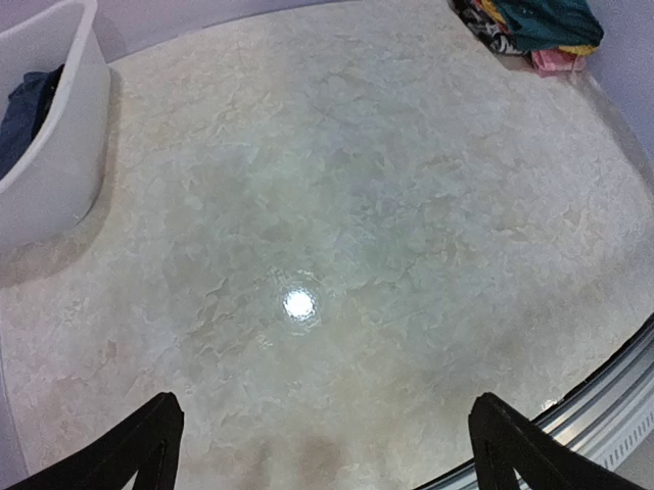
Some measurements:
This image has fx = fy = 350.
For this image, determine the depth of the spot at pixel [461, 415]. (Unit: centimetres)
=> 30.2cm
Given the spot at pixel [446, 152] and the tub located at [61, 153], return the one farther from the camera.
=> the spot at pixel [446, 152]
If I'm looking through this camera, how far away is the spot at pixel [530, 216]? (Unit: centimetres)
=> 38.9cm
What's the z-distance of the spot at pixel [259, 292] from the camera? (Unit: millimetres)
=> 340mm
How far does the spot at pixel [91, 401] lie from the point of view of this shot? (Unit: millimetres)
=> 285mm
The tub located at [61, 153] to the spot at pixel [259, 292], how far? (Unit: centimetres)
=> 24.6cm
